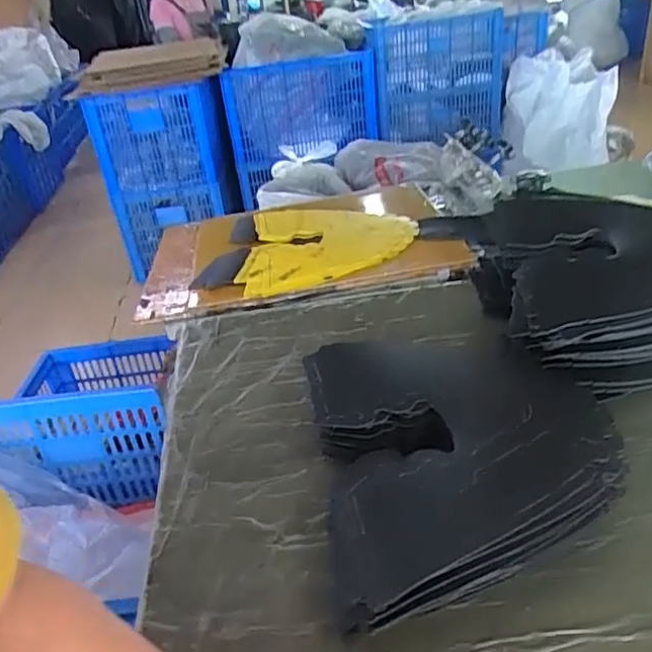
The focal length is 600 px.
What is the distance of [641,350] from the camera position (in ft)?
1.824

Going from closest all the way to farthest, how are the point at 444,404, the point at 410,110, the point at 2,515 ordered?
the point at 2,515 → the point at 444,404 → the point at 410,110

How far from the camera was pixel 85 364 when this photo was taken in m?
1.412

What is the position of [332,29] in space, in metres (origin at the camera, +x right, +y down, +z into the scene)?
(0.025, -1.150, 2.330)

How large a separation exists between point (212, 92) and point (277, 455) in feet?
6.027

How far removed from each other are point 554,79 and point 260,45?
120.3 centimetres

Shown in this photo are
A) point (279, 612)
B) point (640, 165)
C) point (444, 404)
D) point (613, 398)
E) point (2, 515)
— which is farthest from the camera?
point (640, 165)

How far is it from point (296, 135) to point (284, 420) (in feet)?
6.351

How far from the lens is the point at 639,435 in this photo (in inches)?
20.70

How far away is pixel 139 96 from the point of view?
6.538 feet

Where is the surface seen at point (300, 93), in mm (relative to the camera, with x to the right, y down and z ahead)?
(-95, -850, 2193)

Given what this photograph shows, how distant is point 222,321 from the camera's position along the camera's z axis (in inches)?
28.81

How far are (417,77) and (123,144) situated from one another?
113.3 centimetres

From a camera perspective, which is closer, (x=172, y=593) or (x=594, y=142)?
(x=172, y=593)

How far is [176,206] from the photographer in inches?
90.54

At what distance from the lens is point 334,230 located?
0.945 meters

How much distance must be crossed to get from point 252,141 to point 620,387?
6.572 ft

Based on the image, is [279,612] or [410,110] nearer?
[279,612]

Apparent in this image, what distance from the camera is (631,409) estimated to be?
0.547 meters

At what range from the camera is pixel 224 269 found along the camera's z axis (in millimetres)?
889

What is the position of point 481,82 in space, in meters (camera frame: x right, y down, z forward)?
(0.640, -1.003, 2.471)

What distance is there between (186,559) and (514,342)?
1.133ft
